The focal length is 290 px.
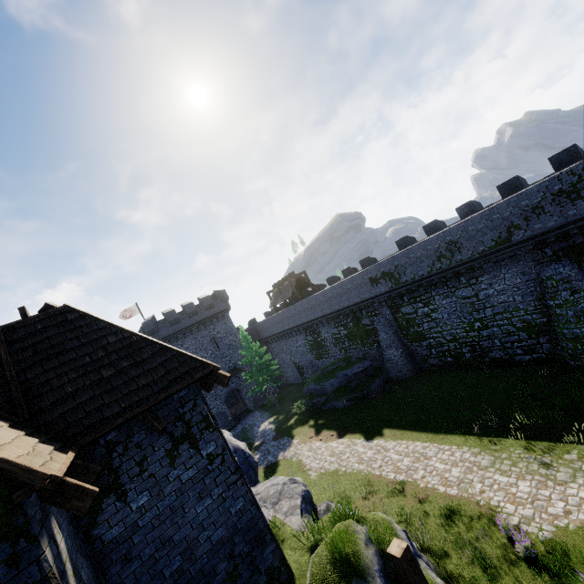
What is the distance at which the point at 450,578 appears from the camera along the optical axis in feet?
31.4

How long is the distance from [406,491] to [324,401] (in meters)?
14.5

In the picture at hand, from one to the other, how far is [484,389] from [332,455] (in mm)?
10818

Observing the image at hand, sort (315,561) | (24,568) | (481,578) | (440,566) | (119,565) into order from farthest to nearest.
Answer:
(440,566), (481,578), (315,561), (119,565), (24,568)

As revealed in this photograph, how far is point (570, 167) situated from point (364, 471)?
19282 millimetres

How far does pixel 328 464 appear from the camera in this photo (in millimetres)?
19141

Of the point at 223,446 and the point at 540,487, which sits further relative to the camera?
the point at 540,487

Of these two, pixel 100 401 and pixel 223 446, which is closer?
pixel 100 401

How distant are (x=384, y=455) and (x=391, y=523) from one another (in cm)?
932

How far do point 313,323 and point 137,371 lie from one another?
29.0 m

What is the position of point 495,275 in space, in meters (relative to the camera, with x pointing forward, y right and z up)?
(19.20, 13.41, 1.11)

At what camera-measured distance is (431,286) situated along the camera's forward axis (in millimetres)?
22797

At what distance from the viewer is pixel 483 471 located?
12.9m

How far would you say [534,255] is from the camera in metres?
17.2

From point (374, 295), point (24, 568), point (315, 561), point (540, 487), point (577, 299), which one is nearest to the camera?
point (24, 568)

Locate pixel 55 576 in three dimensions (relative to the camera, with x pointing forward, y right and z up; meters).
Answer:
(3.17, -2.57, -3.08)

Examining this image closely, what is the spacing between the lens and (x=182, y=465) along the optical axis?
21.7 feet

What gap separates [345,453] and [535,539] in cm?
1118

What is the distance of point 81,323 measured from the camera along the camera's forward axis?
732cm

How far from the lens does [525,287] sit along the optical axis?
18.3 m

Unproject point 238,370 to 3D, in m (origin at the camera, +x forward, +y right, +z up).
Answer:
(40.34, -7.38, -10.91)

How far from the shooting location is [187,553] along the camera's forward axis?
6.20 metres
